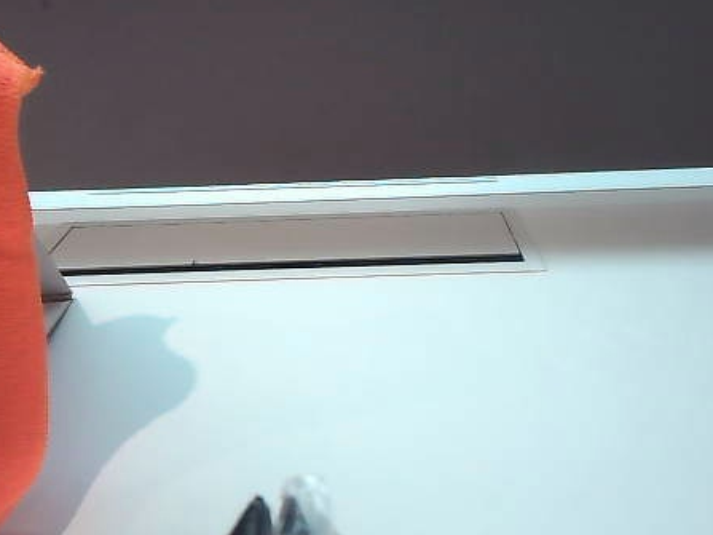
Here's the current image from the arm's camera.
Operator: How distant is pixel x=466, y=422 from pixel x=380, y=29? Report lengths in cm. A rough figure will do. Tell me briefly.
Robot: Approximately 34 cm.
Operator: Which has more distance from the camera: pixel x=308, y=519 or pixel x=466, y=422? Answer in a sentence.
Robot: I think pixel x=466, y=422.
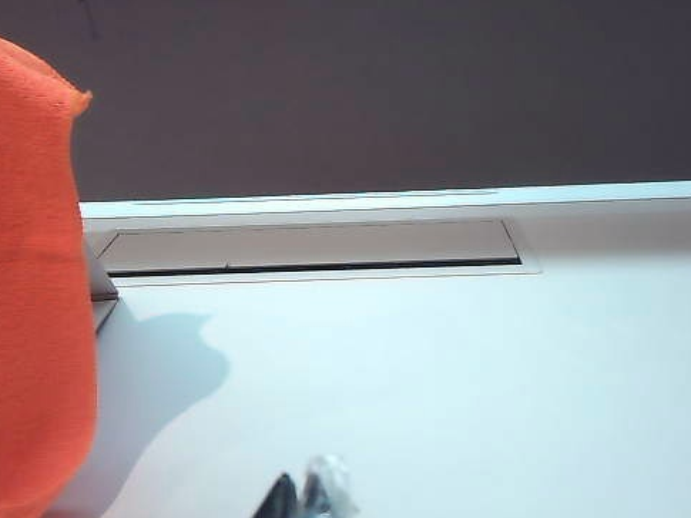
Operator: How distant is pixel x=629, y=345 from pixel x=680, y=269? Report lengths in cm. A rough figure will do. Tell me briefly.
Robot: Approximately 13 cm.
Operator: Which has more distance from the camera: pixel x=342, y=437 or pixel x=629, y=345? Answer in a sentence.
Robot: I think pixel x=629, y=345.
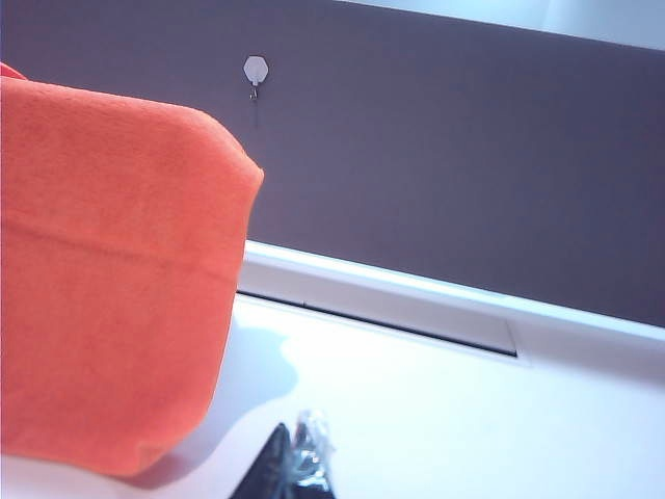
Operator: How distant is pixel x=372, y=236 from pixel x=460, y=239? Report lengths in cm. A rough figure will do. Tell me briefly.
Robot: Approximately 12 cm.
Operator: Which has more distance from the camera: pixel x=418, y=216 or pixel x=67, y=461? Answer in a sentence.
Robot: I think pixel x=418, y=216.
